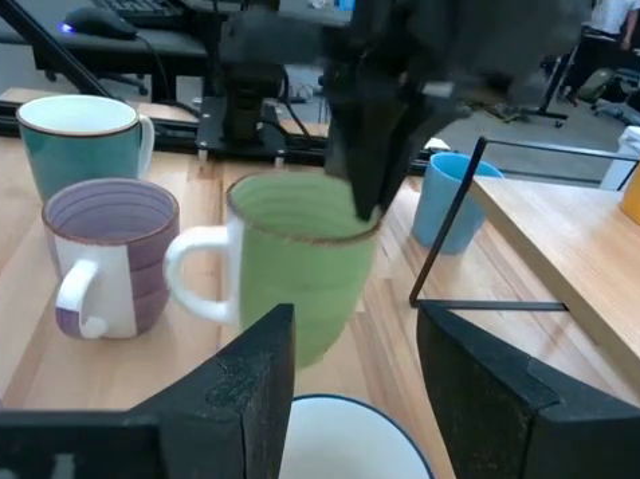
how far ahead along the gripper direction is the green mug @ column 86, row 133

25.9 centimeters.

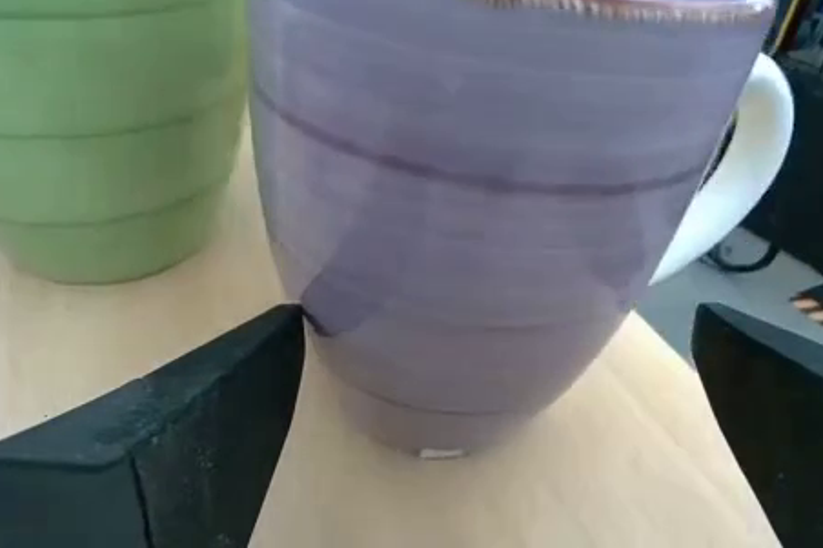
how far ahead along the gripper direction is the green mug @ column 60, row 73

3.4 centimeters.

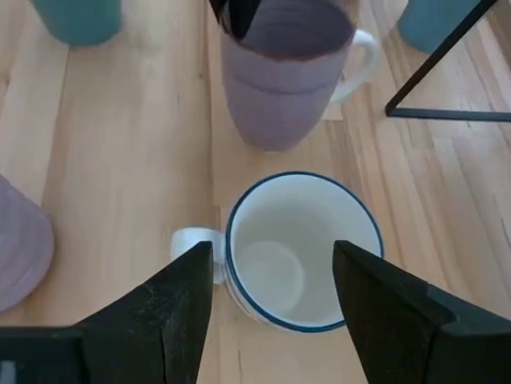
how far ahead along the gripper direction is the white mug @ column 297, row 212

11.7 centimeters.

